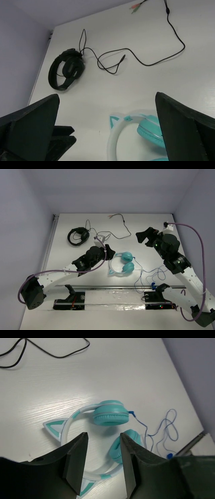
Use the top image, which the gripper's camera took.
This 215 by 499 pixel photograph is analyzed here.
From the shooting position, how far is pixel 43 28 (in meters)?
0.949

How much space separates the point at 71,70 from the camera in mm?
620

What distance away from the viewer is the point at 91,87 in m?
0.612

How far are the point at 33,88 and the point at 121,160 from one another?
572mm

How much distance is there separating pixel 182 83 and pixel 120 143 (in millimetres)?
233

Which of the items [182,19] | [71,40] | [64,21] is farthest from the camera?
[64,21]

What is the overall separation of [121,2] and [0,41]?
22.17 inches

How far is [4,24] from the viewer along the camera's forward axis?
783 millimetres

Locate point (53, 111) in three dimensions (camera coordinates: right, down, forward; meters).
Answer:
(-0.043, 0.024, 0.137)

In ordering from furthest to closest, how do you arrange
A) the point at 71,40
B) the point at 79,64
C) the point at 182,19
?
the point at 71,40, the point at 79,64, the point at 182,19

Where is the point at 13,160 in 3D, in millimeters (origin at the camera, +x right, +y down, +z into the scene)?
(-46, 40, 85)

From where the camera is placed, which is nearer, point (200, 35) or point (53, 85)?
point (200, 35)

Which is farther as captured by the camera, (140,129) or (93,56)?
(93,56)

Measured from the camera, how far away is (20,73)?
83.3 centimetres

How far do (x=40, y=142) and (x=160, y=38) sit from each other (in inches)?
19.28

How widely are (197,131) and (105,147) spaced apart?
455 mm

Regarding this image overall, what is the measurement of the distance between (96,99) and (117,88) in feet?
0.275

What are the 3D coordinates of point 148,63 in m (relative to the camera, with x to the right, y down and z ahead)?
(0.125, -0.052, 0.514)

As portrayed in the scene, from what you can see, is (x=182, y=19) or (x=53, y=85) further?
(x=53, y=85)

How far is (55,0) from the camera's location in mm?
738

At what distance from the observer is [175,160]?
0.345ft

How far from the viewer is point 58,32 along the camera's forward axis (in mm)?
878

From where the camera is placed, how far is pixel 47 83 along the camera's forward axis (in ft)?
2.517
